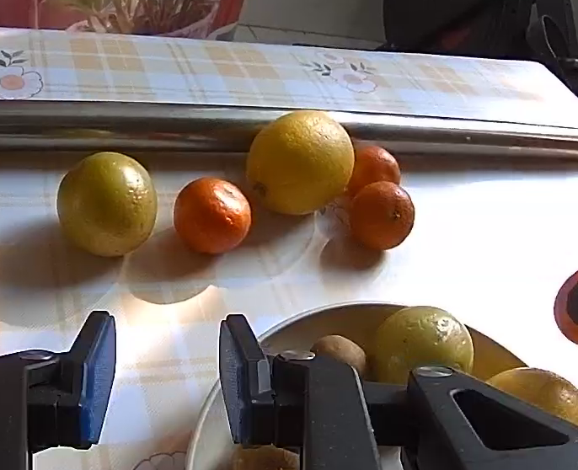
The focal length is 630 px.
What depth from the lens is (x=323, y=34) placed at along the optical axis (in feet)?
5.352

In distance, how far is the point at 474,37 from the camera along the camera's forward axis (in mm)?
1257

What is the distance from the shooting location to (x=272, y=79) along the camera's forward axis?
0.466 metres

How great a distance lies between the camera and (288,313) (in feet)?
1.017

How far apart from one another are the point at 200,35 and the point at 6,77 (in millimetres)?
720

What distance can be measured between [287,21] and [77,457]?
149.6cm

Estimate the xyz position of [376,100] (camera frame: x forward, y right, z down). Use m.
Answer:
(0.493, 0.071, -0.105)

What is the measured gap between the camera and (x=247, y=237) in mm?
337

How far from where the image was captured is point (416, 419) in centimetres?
9.6

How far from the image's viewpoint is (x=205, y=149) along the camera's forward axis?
0.362 m

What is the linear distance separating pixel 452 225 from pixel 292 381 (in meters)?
0.314

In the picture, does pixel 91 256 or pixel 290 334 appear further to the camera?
pixel 91 256

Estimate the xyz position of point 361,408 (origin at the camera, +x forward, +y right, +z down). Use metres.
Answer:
(0.091, 0.011, 0.026)

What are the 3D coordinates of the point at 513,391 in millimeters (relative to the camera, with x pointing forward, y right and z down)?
(256, 99, 68)

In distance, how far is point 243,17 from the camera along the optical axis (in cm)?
152.8

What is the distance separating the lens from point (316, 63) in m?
0.512

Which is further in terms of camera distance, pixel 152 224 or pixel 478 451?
pixel 152 224

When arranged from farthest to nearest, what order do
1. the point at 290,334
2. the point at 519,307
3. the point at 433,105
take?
the point at 433,105 > the point at 519,307 > the point at 290,334

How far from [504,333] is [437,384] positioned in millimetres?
275

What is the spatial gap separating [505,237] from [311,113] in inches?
6.73

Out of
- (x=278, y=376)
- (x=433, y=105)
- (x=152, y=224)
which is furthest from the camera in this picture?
(x=433, y=105)

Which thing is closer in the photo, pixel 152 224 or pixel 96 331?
pixel 96 331

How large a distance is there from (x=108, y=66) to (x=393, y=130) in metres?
0.201
